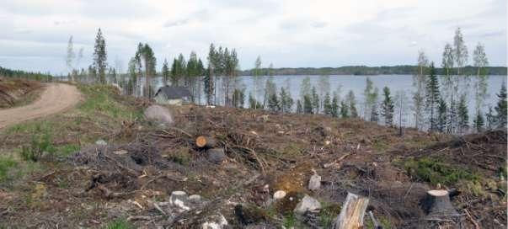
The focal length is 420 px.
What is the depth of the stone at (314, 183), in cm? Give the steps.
Edges: (314, 173), (314, 190)
Physical size: about 36.4 cm
Size in the image = 190 - 173 = 17 px
Depth = focal length * physical size / size in the image = 420 * 36.4 / 17 = 899.3 cm
